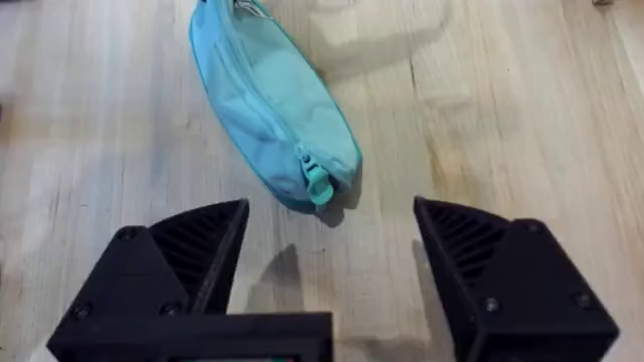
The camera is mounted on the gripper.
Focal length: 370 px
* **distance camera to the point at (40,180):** 346 millimeters.
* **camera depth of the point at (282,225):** 310 millimeters.
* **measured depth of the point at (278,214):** 313 millimeters.
